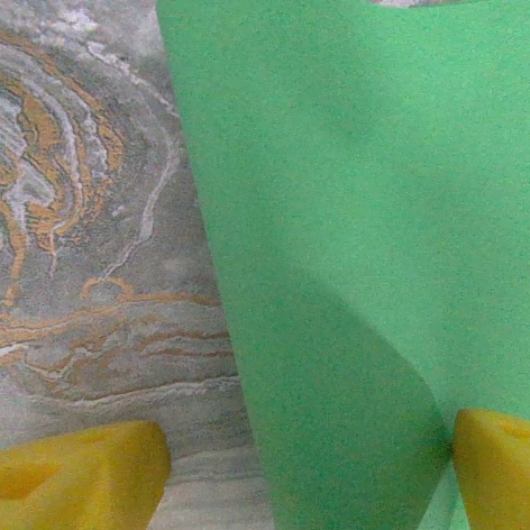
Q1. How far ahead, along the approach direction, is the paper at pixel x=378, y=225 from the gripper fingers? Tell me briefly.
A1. 1.5cm.

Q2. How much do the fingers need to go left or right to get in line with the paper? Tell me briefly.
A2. Roughly 1.6cm right for the paper.

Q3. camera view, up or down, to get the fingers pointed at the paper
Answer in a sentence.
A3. Move up in the image.

